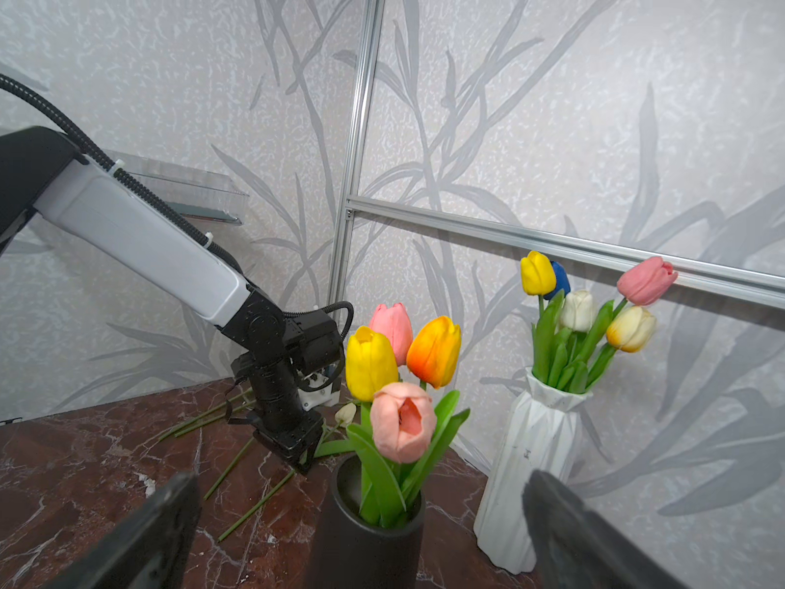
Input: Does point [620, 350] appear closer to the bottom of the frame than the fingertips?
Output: No.
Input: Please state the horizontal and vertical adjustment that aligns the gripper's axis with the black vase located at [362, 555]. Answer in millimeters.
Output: In the gripper's own frame, pointing the fingers straight at the black vase located at [362, 555] calls for a shift of 4 millimeters to the right and 147 millimeters down.
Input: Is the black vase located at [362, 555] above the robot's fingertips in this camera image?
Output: No.
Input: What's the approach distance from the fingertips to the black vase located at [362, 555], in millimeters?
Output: Estimated 58 millimeters.
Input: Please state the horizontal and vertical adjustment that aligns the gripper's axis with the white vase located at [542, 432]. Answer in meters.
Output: The sideways and vertical offset from the gripper's axis to the white vase located at [542, 432] is 0.216 meters to the right and 0.215 meters down.
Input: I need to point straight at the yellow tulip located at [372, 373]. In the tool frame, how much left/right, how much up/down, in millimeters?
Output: You'd move 11 millimeters to the right and 43 millimeters down.
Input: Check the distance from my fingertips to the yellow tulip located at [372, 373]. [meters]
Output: About 0.110 meters.
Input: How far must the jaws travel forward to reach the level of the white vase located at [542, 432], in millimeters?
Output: 211 millimeters along the approach axis.
